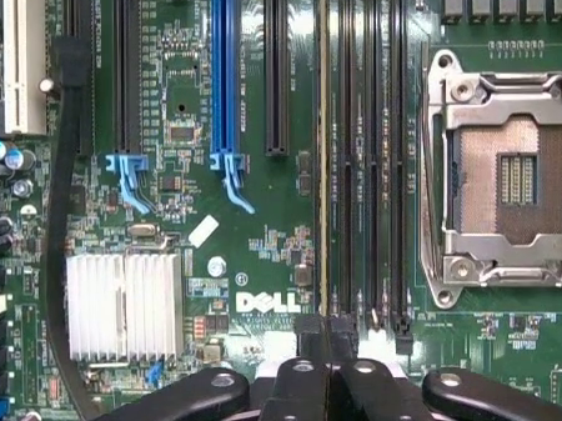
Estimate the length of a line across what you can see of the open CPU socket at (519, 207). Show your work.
True span ≈ 8.4 cm
Edge pixels: (519, 71), (519, 285)
Span in pixels = 285 - 71 = 214 px
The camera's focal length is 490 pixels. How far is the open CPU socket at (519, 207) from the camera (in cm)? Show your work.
Depth = focal length · true span / span in pixels = 490 · 8.4 / 214 = 19.2 cm
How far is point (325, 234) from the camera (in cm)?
19.6
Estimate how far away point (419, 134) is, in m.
0.197
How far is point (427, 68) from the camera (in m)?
0.196
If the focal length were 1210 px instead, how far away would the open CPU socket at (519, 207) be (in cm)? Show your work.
Depth = focal length · true span / span in pixels = 1210 · 8.4 / 214 = 47.5 cm
